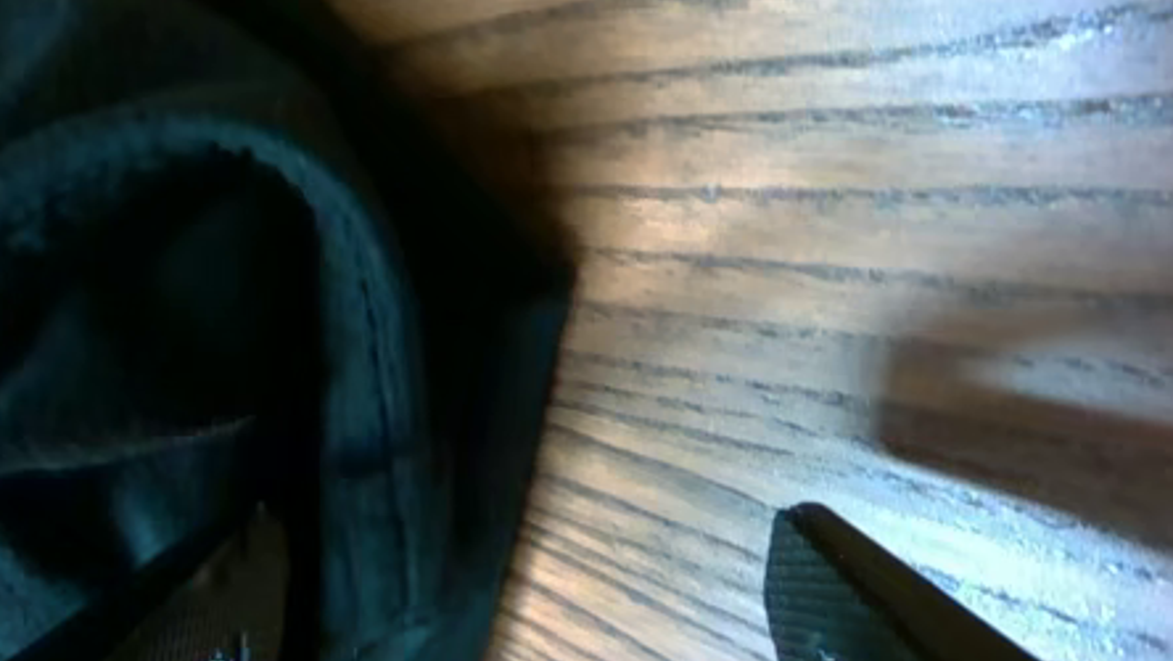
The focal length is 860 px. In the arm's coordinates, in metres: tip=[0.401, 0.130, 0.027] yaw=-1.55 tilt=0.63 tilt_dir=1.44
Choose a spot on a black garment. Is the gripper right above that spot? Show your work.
Black garment: pixel (122, 292)
Where the gripper would land: (673, 406)
Offset right in the image ≈ -0.071 m
Offset up in the image ≈ 0.014 m
Image right, in the arm's axes = (cos(yaw), sin(yaw)) = (cos(-1.55), sin(-1.55)) = (0.021, -1.000)
Image up, in the arm's axes = (-sin(yaw), cos(yaw)) = (1.000, 0.021)
Move = offset right × image right + offset up × image up = -0.071 × (0.021, -1.000) + 0.014 × (1.000, 0.021) = (0.013, 0.071) m
Target = tip + move = (0.401, 0.130) + (0.013, 0.071) = (0.414, 0.201) m
Distance to move = √(0.013² + 0.071²) = 0.072 m
Lined up (within 0.02 m)? 0.072 ≥ 0.02, so no
